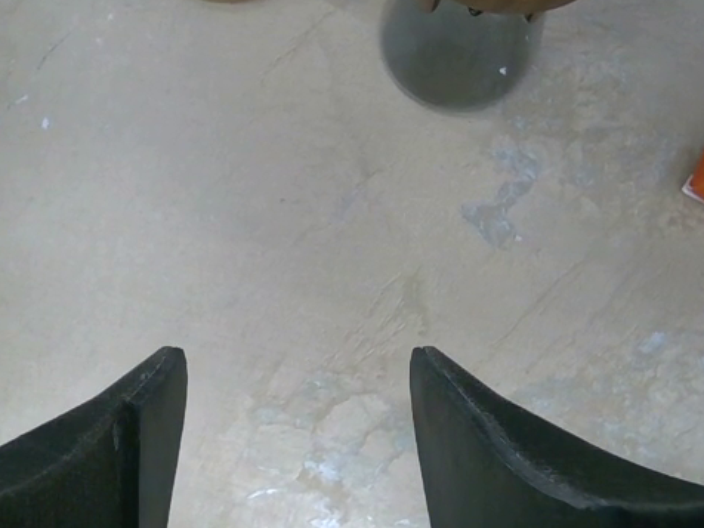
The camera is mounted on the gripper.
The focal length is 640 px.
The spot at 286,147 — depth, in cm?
The depth is 37.8 centimetres.
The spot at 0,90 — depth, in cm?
The depth is 38.0 centimetres.
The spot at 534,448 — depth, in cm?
The depth is 8.7 centimetres.
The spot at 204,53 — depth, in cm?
The depth is 38.3 centimetres.
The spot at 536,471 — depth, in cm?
The depth is 7.8 centimetres.
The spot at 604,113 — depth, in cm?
The depth is 38.2 centimetres.
